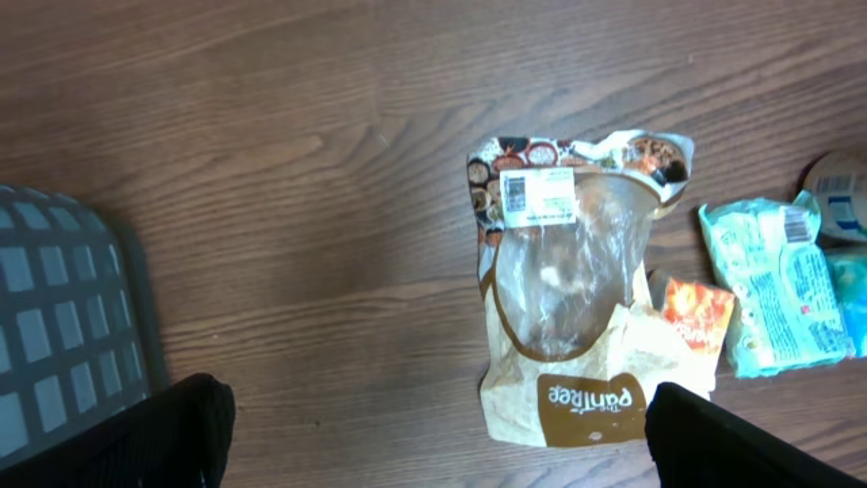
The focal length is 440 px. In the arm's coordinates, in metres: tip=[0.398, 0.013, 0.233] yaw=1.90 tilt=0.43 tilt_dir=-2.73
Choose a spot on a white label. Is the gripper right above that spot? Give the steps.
White label: at (537, 190)
Going straight down, the gripper lands at: (444, 280)
Gap right in the picture: about 0.062 m
Gap up in the picture: about 0.066 m
Picture right, in the arm's axes = (cos(yaw), sin(yaw)) = (cos(1.90), sin(1.90)) = (-0.323, 0.946)
Picture up, in the arm's axes = (-sin(yaw), cos(yaw)) = (-0.946, -0.323)
Move = gap right * picture right + gap up * picture up = 0.062 * (-0.323, 0.946) + 0.066 * (-0.946, -0.323) = (-0.082, 0.037) m
Target = tip + move = (0.398, 0.013) + (-0.082, 0.037) = (0.316, 0.050) m
Distance to move = sqrt((-0.082)^2 + 0.037^2) = 0.090 m
Lined up (within 0.02 m)? 0.090 >= 0.02, so no
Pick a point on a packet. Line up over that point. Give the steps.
Packet: at (787, 334)
Going straight down, the gripper lands at: (444, 280)
Gap right in the picture: about 0.233 m
Gap up in the picture: about -0.029 m
Picture right, in the arm's axes = (cos(yaw), sin(yaw)) = (cos(1.90), sin(1.90)) = (-0.323, 0.946)
Picture up, in the arm's axes = (-sin(yaw), cos(yaw)) = (-0.946, -0.323)
Move = gap right * picture right + gap up * picture up = 0.233 * (-0.323, 0.946) + (-0.029) * (-0.946, -0.323) = (-0.048, 0.230) m
Target = tip + move = (0.398, 0.013) + (-0.048, 0.230) = (0.350, 0.243) m
Distance to move = sqrt((-0.048)^2 + 0.230^2) = 0.235 m
Lined up already (within 0.02 m)? 0.235 >= 0.02, so no
